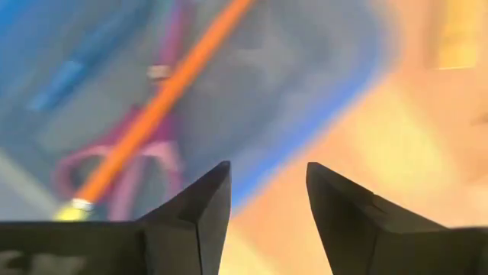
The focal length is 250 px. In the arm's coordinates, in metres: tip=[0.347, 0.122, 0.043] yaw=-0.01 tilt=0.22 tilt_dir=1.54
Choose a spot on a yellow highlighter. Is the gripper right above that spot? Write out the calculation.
Yellow highlighter: at (458, 48)
Spot straight below the gripper: (259, 156)
Offset right in the picture ≈ 0.122 m
Offset up in the picture ≈ 0.067 m
Picture right, in the arm's axes = (cos(yaw), sin(yaw)) = (cos(-0.01), sin(-0.01)) = (1.000, -0.010)
Picture up, in the arm's axes = (-sin(yaw), cos(yaw)) = (0.010, 1.000)
Move = offset right × picture right + offset up × picture up = 0.122 × (1.000, -0.010) + 0.067 × (0.010, 1.000) = (0.123, 0.066) m
New position = tip + move = (0.347, 0.122) + (0.123, 0.066) = (0.470, 0.188) m
Length of the move = √(0.123² + 0.066²) = 0.140 m
Lined up (within 0.02 m)? 0.140 ≥ 0.02, so no
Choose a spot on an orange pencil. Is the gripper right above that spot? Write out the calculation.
Orange pencil: at (175, 85)
Spot straight below the gripper: (259, 156)
Offset right in the picture ≈ -0.047 m
Offset up in the picture ≈ 0.043 m
Picture right, in the arm's axes = (cos(yaw), sin(yaw)) = (cos(-0.01), sin(-0.01)) = (1.000, -0.010)
Picture up, in the arm's axes = (-sin(yaw), cos(yaw)) = (0.010, 1.000)
Move = offset right × picture right + offset up × picture up = -0.047 × (1.000, -0.010) + 0.043 × (0.010, 1.000) = (-0.047, 0.043) m
New position = tip + move = (0.347, 0.122) + (-0.047, 0.043) = (0.300, 0.165) m
Length of the move = √((-0.047)² + 0.043²) = 0.064 m
Lined up (within 0.02 m)? 0.064 ≥ 0.02, so no
